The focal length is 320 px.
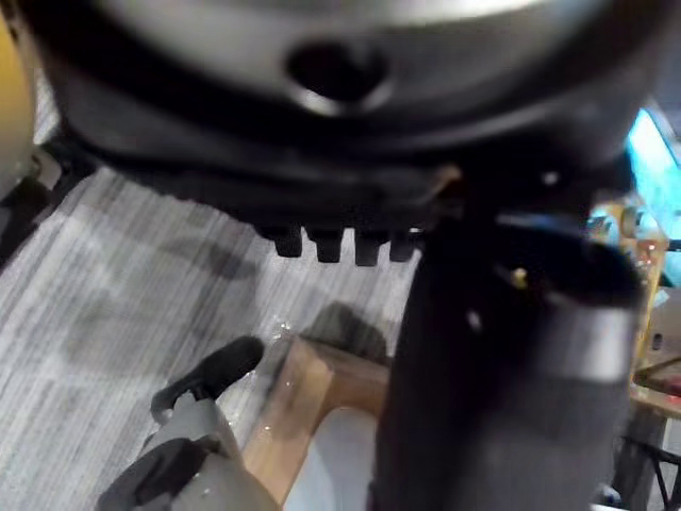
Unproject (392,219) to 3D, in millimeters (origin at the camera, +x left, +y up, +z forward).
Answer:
(-8, 11, 69)

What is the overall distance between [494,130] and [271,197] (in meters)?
0.040

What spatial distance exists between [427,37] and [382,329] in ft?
2.369

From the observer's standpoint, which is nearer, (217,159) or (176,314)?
(217,159)

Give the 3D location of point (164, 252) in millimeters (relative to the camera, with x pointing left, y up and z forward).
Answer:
(338, 33, 565)

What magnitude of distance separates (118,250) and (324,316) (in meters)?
0.388

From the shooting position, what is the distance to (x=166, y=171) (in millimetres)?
57

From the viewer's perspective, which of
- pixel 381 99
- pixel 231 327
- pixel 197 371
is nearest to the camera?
pixel 381 99

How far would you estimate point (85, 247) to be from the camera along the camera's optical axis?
1.714ft

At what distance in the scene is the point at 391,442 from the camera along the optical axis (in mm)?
61

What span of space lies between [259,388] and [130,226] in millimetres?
374

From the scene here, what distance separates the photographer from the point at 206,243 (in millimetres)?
588

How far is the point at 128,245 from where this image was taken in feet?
1.787

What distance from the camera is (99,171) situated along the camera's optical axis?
20.36 inches

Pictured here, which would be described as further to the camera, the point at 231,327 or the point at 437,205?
the point at 231,327

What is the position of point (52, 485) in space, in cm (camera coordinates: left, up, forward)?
(52.0, -36.9, 53.0)

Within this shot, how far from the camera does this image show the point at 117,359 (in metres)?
0.552

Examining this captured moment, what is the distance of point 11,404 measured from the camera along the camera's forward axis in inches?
19.58

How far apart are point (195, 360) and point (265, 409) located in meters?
0.161

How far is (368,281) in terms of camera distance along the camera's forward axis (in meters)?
0.723

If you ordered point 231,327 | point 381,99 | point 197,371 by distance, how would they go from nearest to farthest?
point 381,99 < point 197,371 < point 231,327

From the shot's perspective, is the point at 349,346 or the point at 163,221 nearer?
the point at 163,221

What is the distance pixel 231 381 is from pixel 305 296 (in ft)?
0.714
